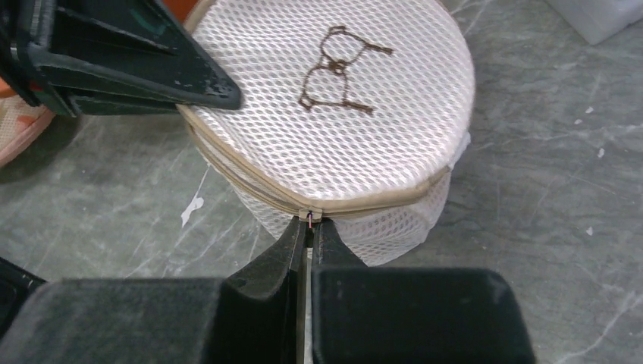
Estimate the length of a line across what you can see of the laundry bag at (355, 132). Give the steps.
Physical size ≈ 13.7 cm
Edges: (189, 132), (467, 132)
Size in pixels = 467 − 189 = 278 px
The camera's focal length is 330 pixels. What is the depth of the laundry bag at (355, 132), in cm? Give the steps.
Distance from the camera = focal length × physical size / size in pixels = 330 × 13.7 / 278 = 16.3 cm
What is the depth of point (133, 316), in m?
0.031
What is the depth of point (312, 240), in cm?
11.6
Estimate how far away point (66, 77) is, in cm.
13.4
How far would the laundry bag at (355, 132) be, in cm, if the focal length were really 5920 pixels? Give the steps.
Distance from the camera = focal length × physical size / size in pixels = 5920 × 13.7 / 278 = 291.7 cm
